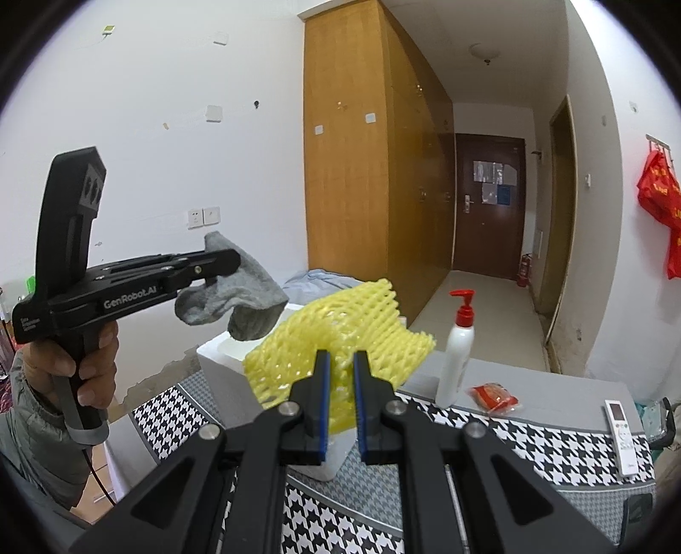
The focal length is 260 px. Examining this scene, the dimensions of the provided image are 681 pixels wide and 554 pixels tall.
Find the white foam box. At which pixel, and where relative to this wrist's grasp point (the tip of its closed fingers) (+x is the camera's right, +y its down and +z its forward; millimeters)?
(217, 354), offset (-143, 38, 143)

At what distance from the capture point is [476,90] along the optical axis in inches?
88.28

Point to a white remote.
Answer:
(622,431)

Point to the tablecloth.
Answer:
[553, 452]

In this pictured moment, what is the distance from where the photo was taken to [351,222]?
1.532 metres

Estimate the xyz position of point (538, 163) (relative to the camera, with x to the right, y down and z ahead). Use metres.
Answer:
(2.581, -1.649, 2.376)

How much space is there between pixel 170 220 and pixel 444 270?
10.060 ft

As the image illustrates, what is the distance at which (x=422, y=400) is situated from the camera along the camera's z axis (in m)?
0.404

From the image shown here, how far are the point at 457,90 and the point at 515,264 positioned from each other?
252.6 centimetres

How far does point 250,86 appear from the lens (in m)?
1.054

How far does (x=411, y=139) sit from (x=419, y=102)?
1.580 feet

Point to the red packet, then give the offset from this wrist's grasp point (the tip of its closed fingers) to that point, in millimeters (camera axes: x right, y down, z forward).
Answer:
(494, 396), offset (257, 143, 227)

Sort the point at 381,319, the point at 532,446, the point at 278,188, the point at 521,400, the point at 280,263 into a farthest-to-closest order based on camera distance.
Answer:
the point at 280,263, the point at 278,188, the point at 521,400, the point at 532,446, the point at 381,319

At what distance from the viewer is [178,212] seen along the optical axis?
3.160ft

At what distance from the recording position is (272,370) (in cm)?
12.7

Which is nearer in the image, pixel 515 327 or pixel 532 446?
pixel 532 446

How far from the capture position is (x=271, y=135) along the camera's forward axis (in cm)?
128.9

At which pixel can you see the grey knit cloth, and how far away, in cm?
(238,298), 18.5 cm

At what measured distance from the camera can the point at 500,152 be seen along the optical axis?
107.67 inches

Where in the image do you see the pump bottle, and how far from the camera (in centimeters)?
[458, 354], 34.4 centimeters

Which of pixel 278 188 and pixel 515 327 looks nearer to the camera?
pixel 278 188

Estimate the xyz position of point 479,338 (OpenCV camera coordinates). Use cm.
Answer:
(114.6, 39.8, 192.4)
